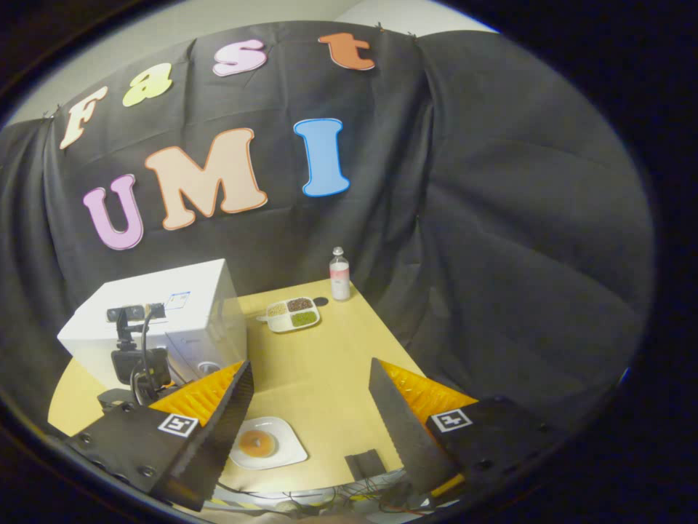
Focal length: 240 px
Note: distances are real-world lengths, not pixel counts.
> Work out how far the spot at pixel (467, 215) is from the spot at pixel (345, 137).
19.4 inches.
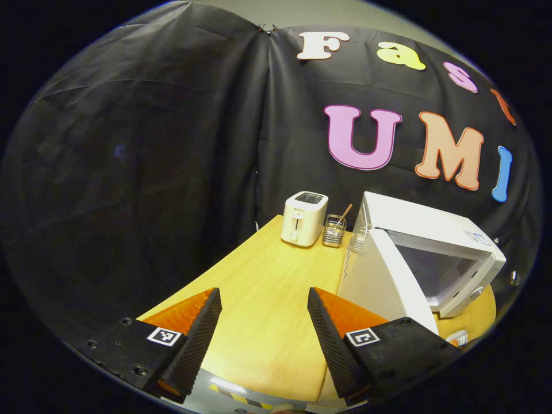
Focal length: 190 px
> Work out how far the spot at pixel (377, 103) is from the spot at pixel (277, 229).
28.7 inches.
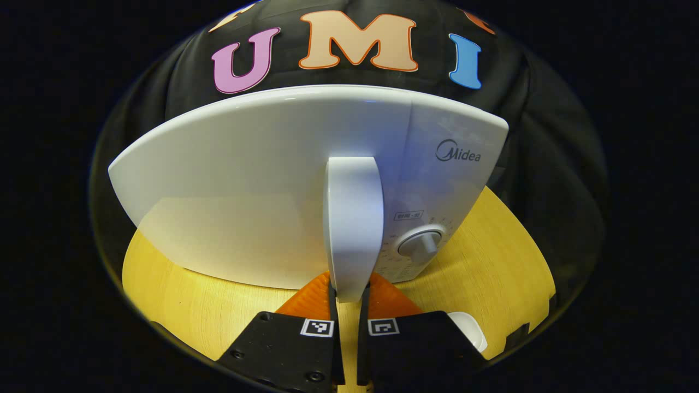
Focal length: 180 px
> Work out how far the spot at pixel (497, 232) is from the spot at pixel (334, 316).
15.2 inches.
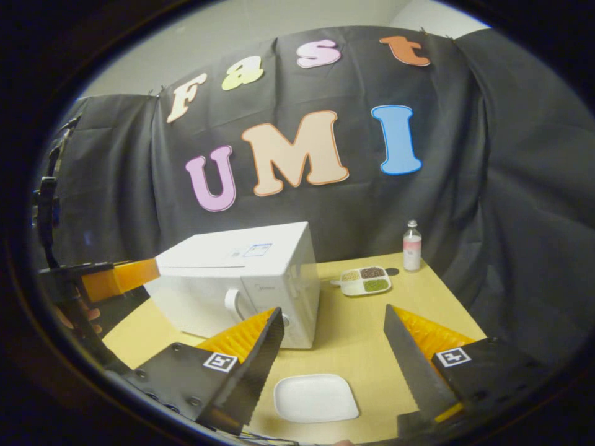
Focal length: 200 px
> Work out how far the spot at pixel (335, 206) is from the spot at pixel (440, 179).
16.5 inches.
